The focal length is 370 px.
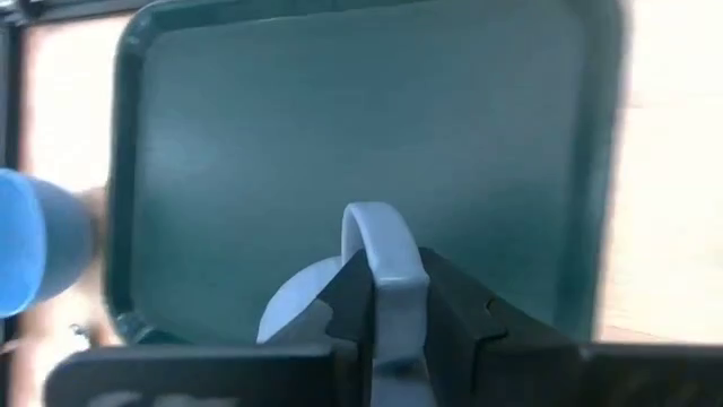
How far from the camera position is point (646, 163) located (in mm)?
223

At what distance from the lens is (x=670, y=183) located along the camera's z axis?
0.218m

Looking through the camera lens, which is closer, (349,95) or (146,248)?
(349,95)

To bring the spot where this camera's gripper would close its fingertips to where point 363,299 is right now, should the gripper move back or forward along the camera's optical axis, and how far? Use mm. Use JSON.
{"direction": "back", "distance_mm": 37}

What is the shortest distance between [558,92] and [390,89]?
0.116m

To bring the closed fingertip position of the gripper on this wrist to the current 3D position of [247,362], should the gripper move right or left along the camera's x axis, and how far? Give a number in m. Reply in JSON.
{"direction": "left", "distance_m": 0.021}

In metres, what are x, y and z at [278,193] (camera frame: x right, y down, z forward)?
(-0.072, -0.008, 0.324)

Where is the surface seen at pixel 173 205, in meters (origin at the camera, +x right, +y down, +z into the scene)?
(-0.190, 0.003, 0.373)

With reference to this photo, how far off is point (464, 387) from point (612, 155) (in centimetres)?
20.9

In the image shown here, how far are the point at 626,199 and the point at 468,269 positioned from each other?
10.8cm

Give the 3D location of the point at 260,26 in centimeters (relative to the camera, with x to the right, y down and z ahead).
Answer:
(-8.9, -15.7, 32.8)

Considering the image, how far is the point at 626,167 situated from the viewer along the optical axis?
0.745 ft

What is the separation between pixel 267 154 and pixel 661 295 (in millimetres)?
303

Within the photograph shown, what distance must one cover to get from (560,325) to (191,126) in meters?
0.357

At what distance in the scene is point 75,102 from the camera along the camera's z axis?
0.436m

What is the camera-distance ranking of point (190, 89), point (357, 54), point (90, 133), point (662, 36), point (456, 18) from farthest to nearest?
point (90, 133) → point (190, 89) → point (357, 54) → point (456, 18) → point (662, 36)

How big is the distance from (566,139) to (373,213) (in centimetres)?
18.7

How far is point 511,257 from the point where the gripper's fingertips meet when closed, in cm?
17.1

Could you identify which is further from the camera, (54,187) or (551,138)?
(54,187)

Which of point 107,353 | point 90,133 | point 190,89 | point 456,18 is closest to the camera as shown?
point 107,353

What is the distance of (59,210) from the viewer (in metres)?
0.367

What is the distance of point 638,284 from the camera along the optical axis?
225mm

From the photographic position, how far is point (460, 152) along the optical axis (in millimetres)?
263

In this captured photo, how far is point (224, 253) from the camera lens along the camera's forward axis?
1.146 feet

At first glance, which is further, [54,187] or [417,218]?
[54,187]

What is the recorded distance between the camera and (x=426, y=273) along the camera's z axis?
0.281 feet

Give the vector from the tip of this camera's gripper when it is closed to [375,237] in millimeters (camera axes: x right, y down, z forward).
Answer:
(-7, -9, -14)
